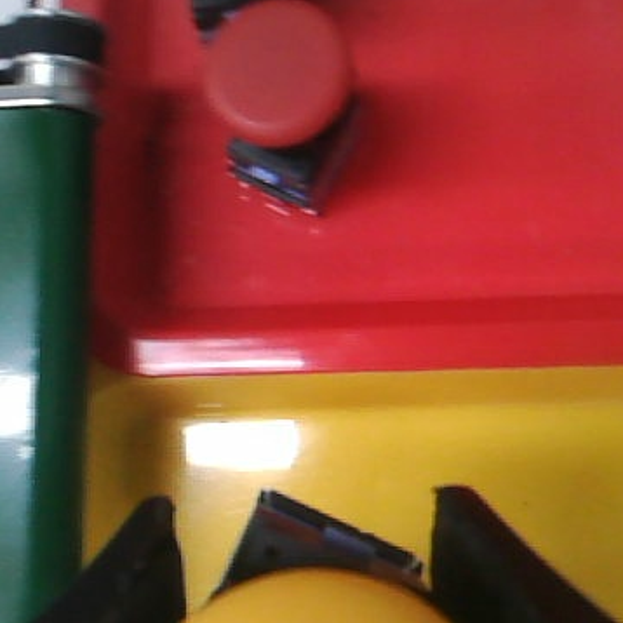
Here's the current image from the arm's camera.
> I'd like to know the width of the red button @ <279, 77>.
36 millimetres.
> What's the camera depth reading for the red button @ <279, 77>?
214 millimetres.
